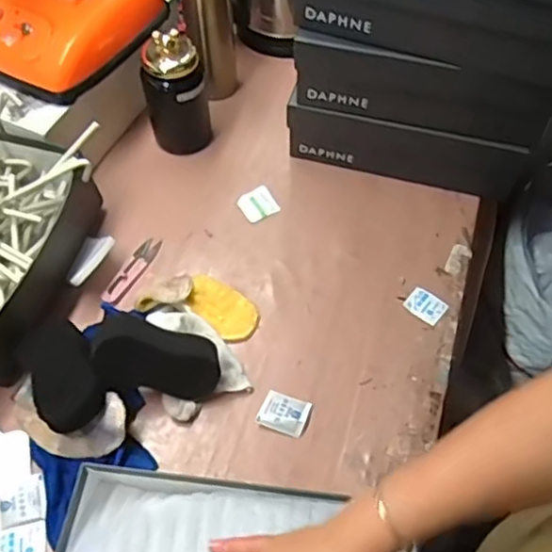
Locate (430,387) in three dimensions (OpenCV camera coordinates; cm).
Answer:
(16.9, 12.2, 67.8)

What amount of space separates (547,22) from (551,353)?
44.7 centimetres

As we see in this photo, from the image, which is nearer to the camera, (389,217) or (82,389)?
(82,389)

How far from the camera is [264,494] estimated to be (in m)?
0.55

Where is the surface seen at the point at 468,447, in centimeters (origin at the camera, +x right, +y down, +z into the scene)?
(12.8, 11.4, 40.9)

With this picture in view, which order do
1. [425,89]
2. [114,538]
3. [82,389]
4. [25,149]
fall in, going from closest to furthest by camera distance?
[114,538] < [82,389] < [425,89] < [25,149]

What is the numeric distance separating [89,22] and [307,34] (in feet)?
0.85

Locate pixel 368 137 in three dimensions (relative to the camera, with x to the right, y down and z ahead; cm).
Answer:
(11.6, -17.3, 78.7)

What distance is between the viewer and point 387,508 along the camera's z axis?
432 millimetres

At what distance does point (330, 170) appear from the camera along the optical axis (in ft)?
2.77

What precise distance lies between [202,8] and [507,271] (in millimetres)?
543

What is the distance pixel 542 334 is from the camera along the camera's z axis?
84.0cm

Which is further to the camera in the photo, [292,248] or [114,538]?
[292,248]

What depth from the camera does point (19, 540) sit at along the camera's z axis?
23.90 inches

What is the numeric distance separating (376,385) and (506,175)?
31.7 cm

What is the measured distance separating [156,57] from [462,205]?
419 mm

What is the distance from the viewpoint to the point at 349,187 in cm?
82.5

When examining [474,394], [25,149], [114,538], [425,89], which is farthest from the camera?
[474,394]

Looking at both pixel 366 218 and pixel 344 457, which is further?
pixel 366 218

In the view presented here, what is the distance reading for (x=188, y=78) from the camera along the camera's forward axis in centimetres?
76.5

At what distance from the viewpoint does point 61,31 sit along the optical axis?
2.456 feet

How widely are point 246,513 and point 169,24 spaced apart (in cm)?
63.8

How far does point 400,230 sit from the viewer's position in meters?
0.79
